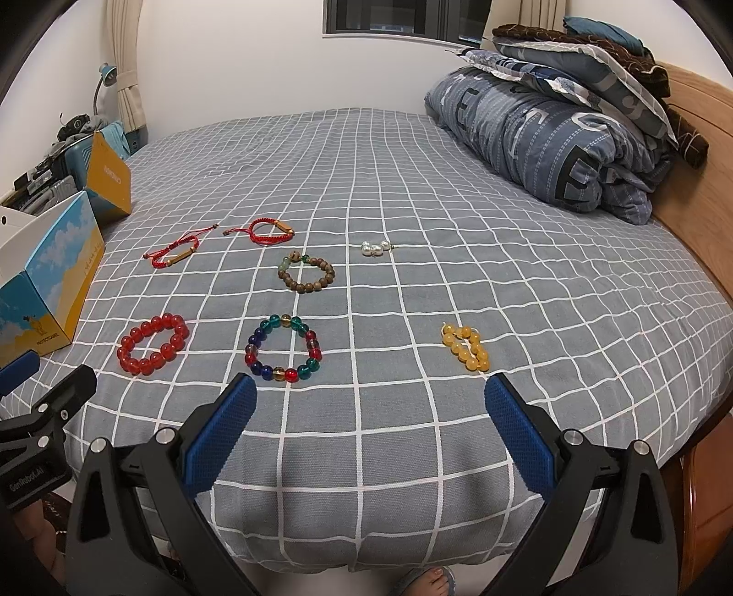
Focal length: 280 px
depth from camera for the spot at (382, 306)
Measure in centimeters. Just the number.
25.8

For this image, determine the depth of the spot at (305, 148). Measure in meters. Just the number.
0.758

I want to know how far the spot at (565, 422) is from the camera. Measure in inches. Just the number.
6.4

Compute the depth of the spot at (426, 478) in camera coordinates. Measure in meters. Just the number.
0.143

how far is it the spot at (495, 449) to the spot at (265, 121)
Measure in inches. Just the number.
50.9

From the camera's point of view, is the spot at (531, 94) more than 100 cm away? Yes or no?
No.

